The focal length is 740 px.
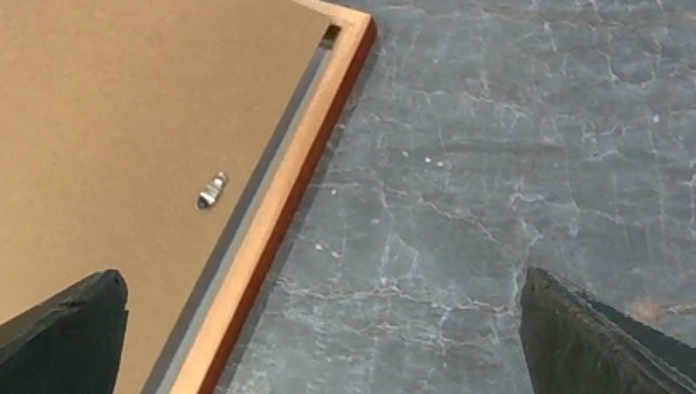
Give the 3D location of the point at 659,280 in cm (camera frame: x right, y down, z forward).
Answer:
(15.3, 4.1, 36.5)

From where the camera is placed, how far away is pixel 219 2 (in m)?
0.416

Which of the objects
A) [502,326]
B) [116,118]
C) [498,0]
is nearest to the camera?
[502,326]

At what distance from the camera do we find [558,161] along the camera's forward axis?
0.397 meters

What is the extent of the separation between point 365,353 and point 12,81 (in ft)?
0.802

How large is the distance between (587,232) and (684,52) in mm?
116

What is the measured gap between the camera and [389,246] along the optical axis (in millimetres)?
400

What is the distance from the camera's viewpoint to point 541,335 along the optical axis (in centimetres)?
13.6

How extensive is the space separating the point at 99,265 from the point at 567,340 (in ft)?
0.991

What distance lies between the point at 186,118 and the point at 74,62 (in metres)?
0.073

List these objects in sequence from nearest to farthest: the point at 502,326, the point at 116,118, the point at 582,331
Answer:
the point at 582,331 → the point at 502,326 → the point at 116,118

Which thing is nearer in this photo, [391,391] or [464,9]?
[391,391]

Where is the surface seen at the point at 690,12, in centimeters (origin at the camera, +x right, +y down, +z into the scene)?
(18.8, -10.2, 41.0)

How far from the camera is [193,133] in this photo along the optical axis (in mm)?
397

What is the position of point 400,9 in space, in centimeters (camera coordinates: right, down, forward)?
(3.1, -11.4, 45.0)

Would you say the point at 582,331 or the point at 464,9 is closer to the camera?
the point at 582,331

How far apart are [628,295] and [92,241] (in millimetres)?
272

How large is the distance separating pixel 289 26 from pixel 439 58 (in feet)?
0.294

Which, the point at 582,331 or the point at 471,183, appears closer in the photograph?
the point at 582,331

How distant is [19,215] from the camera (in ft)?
1.253

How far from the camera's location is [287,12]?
41.5 cm

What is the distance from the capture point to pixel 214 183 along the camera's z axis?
0.390m

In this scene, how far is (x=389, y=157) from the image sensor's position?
1.370 feet
